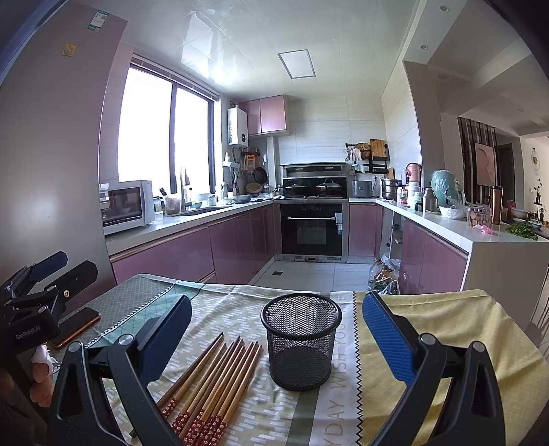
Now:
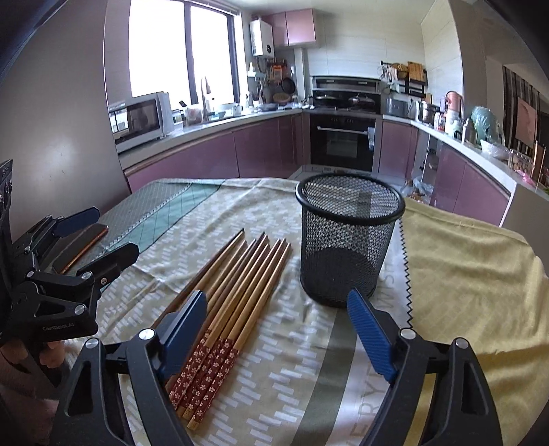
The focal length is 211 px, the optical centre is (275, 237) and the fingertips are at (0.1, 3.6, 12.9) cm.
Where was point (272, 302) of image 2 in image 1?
[249, 390]
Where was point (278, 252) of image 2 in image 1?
[252, 352]
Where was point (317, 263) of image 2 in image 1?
[281, 361]
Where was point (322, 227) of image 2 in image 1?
[281, 341]
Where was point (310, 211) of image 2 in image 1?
[272, 333]
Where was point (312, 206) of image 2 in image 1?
[273, 329]
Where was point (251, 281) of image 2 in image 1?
[232, 375]
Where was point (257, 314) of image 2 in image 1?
[238, 398]
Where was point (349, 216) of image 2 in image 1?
[300, 334]
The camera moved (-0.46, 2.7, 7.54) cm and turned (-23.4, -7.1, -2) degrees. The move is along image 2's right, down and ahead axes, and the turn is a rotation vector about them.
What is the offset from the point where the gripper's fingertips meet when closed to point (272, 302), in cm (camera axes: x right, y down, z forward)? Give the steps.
Same point in image 1: (249, 390)
Lens distortion: too large to triangulate
Depth ~ 19.3 cm
Right of the camera ~ -0.3 cm
Down from the camera ~ 6.2 cm
Offset = (right, down, depth) - fingertips = (-0.3, 6.2, 19.3) - (0.1, 3.6, 12.9) = (-0.4, 2.6, 6.4) cm
If I closed now, would that point be between the fingertips? no
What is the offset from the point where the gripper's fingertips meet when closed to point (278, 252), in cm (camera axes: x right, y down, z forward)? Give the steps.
Same point in image 1: (252, 352)
Lens distortion: too large to triangulate
Depth ~ 24.7 cm
Right of the camera = (x - centre x) * depth / focal length = (278 - 275) * 24.7 / 211 = 0.4 cm
Down from the camera = (y - centre y) * depth / focal length = (252 - 237) * 24.7 / 211 = 1.8 cm
Offset = (right, down, depth) - fingertips = (0.4, 1.8, 24.7) - (0.1, 3.6, 12.9) = (0.3, -1.8, 11.8) cm
If I closed now, would that point be between the fingertips? no
